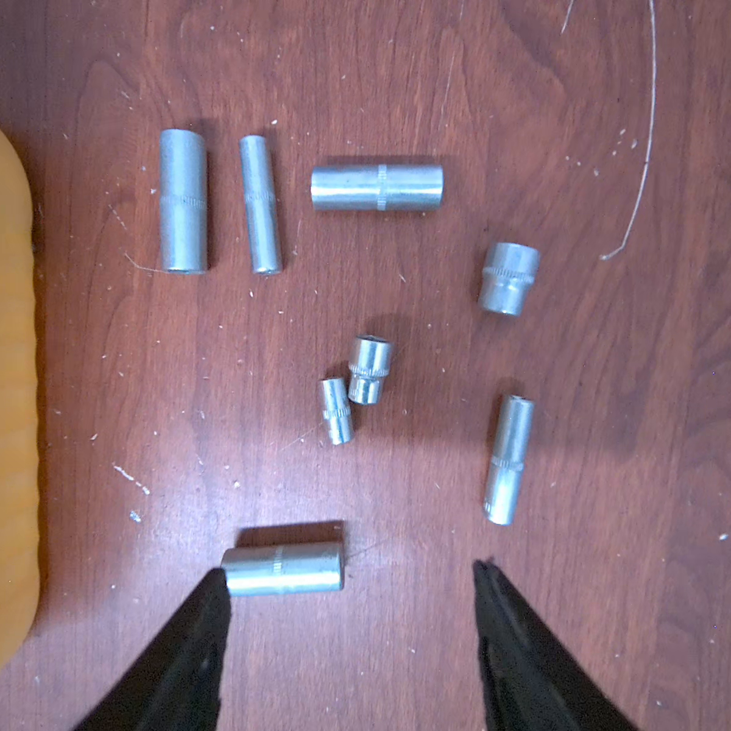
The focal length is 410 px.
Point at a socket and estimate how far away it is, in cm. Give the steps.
Position in the image: (376, 187)
Edges: (310, 187), (443, 187)
Apparent size = 443 - 310 = 133 px
True size ≈ 4.7 cm
Depth = focal length * true size / apparent size = 410 * 4.7 / 133 = 14.5 cm
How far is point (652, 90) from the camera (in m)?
0.150
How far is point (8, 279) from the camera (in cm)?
14.8
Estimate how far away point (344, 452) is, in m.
0.166
